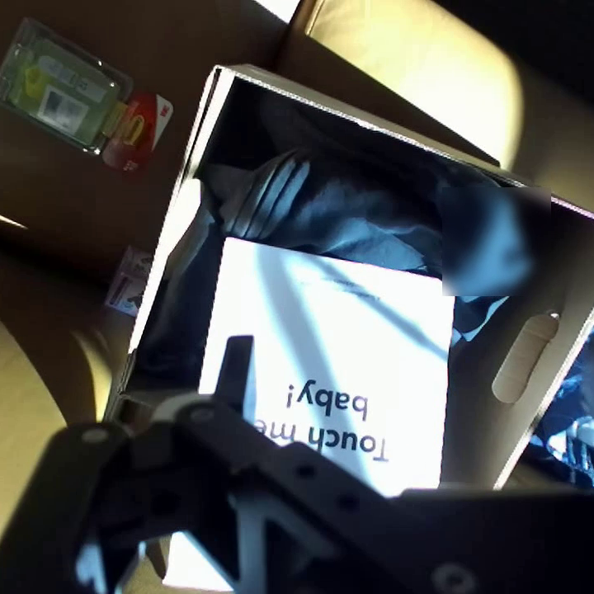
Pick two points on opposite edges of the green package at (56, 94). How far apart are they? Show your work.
True size ~ 9.5 cm
Edges: (40, 124), (82, 50)
Size in pixels = sqrt((82 - 40)**2 + (124 - 50)**2) = 85 px
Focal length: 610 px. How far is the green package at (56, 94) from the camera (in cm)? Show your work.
Depth = focal length * true size / size in pixels = 610 * 9.5 / 85 = 68.2 cm
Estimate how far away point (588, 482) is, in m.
0.971
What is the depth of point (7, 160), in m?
0.704
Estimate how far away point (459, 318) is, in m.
0.634
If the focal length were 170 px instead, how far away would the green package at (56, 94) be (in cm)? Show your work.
Depth = focal length * true size / size in pixels = 170 * 9.5 / 85 = 19.0 cm
